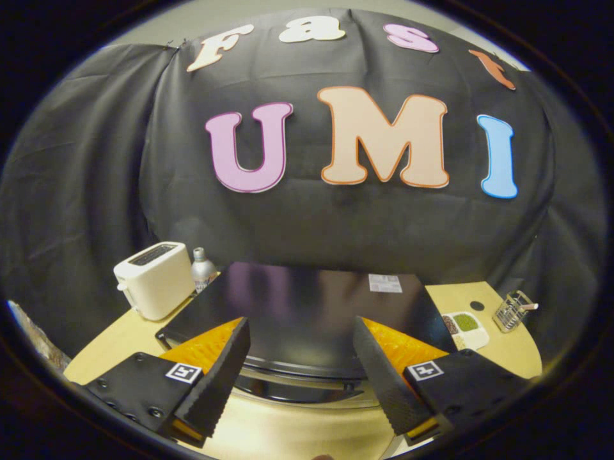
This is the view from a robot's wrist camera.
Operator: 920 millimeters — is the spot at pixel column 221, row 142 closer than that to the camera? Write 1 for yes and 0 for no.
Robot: 1
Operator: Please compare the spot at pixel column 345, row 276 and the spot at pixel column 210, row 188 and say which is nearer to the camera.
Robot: The spot at pixel column 345, row 276
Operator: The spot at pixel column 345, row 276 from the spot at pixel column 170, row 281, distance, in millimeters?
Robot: 424 millimeters
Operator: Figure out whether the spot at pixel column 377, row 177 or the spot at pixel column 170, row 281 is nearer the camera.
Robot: The spot at pixel column 170, row 281
